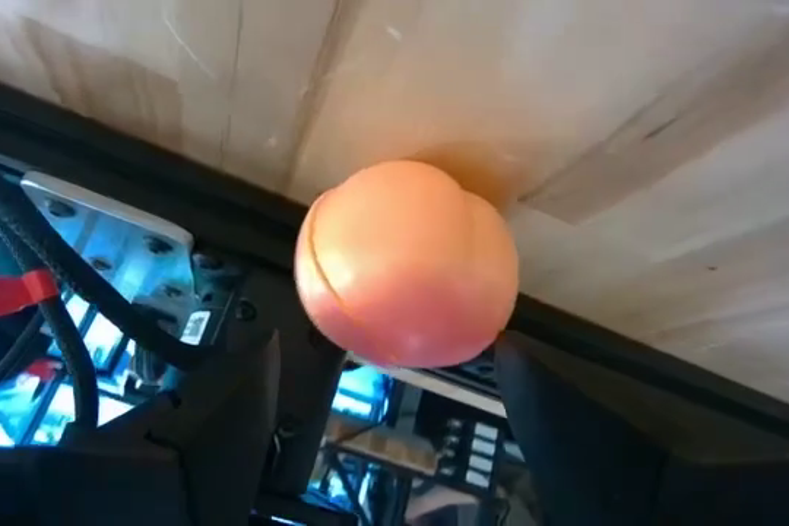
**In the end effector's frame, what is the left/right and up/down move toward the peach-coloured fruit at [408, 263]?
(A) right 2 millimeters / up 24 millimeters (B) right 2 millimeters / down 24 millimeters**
A

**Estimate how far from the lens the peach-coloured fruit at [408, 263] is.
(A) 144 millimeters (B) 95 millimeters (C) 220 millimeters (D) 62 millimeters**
B

